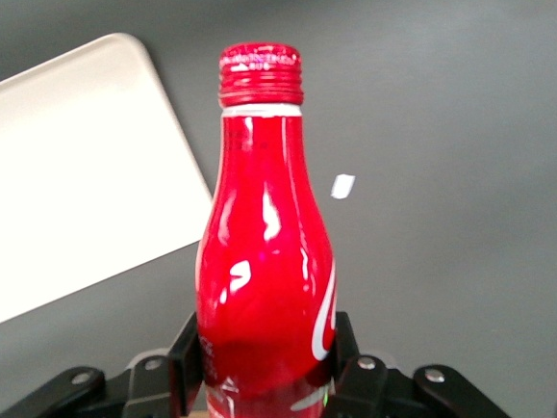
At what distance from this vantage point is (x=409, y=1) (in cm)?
43.9

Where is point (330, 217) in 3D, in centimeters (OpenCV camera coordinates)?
(6.8, 1.0, 48.1)

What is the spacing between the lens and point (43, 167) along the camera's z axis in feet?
1.548

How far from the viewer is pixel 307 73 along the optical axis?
1.485 ft

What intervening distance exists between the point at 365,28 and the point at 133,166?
0.335 metres

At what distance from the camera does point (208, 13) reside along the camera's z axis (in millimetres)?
443

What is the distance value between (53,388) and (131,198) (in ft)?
1.329

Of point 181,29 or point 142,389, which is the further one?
point 181,29

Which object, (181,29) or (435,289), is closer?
(181,29)

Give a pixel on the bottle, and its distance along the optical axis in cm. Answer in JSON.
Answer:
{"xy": [264, 249], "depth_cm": 11.5}

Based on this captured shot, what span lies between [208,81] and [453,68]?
30.5cm

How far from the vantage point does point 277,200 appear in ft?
0.381

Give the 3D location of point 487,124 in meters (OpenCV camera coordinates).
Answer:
(0.267, -0.108, 0.462)

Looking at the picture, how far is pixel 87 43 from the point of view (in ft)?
1.450

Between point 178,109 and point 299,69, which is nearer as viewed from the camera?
point 299,69

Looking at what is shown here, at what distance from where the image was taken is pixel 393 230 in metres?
0.483

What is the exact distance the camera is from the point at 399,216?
48.0 cm

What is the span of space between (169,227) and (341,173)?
231 millimetres
